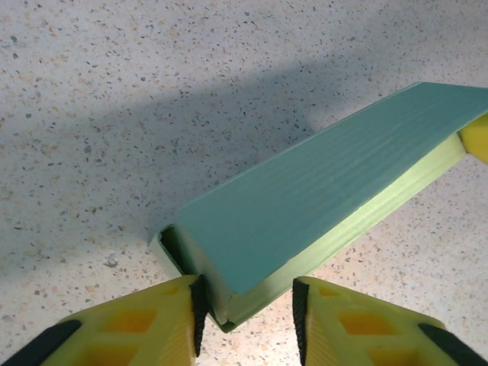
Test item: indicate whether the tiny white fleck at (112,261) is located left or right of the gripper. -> Left
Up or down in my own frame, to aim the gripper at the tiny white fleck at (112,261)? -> Down
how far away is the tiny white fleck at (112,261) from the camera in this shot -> Roughly 17.8 cm
